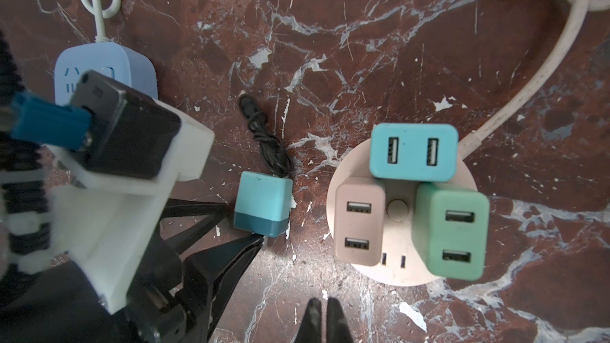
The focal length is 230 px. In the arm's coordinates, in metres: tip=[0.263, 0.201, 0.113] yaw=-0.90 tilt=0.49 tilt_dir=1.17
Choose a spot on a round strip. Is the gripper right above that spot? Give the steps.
Round strip: pixel (391, 272)
Spot straight below the gripper: (353, 235)
Gap right in the image ≈ 0.031 m
Gap up in the image ≈ -0.014 m
Image right, in the arm's axes = (cos(yaw), sin(yaw)) = (cos(-0.90), sin(-0.90)) = (0.622, -0.783)
Image up, in the arm's axes = (-sin(yaw), cos(yaw)) = (0.783, 0.622)
Move = gap right · image right + gap up · image up = 0.031 · (0.622, -0.783) + (-0.014) · (0.783, 0.622) = (0.008, -0.033) m
New position = tip + move = (0.263, 0.201) + (0.008, -0.033) = (0.271, 0.168) m
Distance to move = √(0.008² + (-0.033)²) = 0.034 m
Lined up (within 0.02 m)? 0.034 ≥ 0.02, so no
